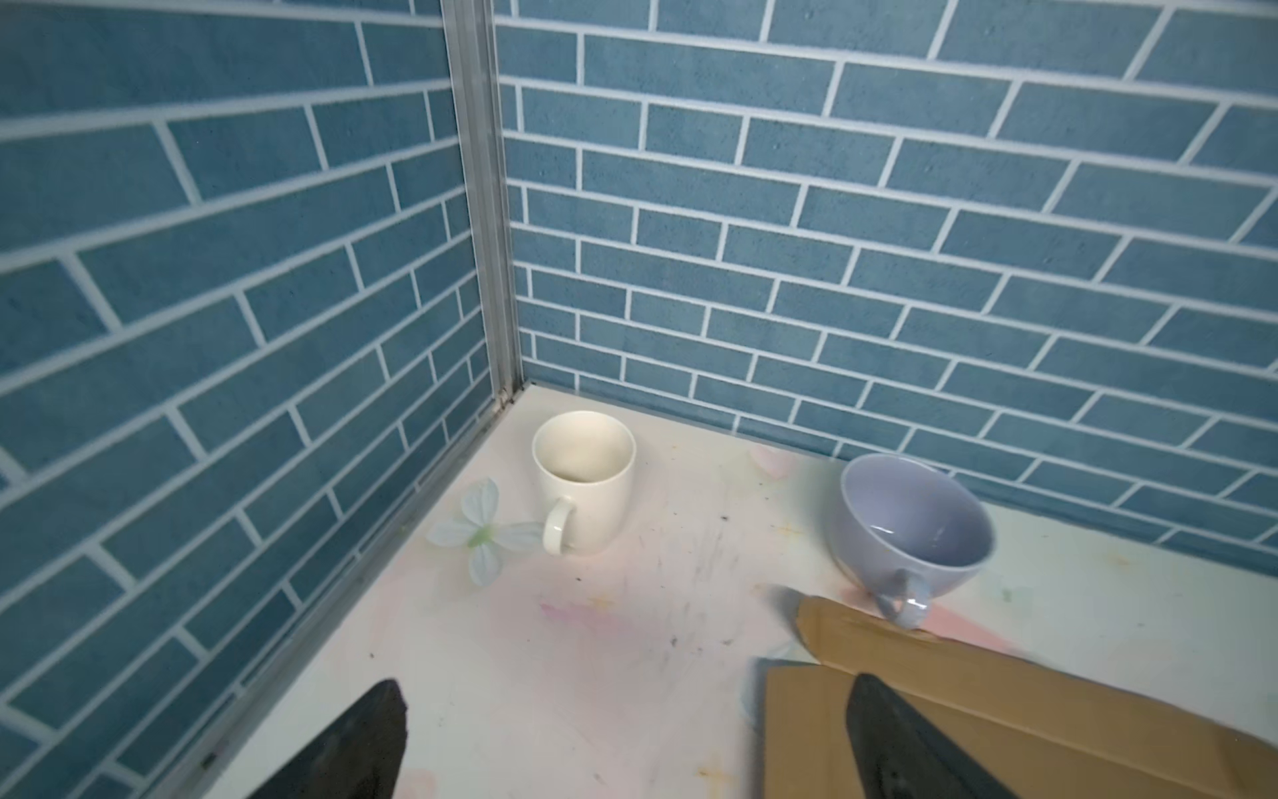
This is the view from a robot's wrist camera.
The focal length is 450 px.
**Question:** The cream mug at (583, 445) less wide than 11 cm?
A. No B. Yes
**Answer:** B.

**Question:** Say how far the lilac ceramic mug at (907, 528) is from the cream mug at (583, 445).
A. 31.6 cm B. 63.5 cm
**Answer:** A.

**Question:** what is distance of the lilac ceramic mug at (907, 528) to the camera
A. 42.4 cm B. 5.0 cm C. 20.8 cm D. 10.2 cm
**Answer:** A.

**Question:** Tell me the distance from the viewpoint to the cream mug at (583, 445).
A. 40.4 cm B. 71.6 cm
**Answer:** A.

